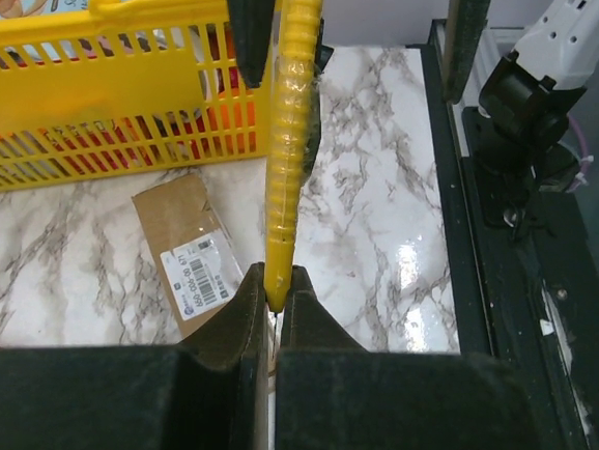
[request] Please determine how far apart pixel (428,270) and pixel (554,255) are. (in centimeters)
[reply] 14.5cm
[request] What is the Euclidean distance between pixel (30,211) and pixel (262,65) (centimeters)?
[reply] 51.1cm
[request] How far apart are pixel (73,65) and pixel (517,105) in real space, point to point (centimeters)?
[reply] 43.2cm
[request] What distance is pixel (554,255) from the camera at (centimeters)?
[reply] 45.3cm
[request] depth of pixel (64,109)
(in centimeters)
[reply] 41.2cm
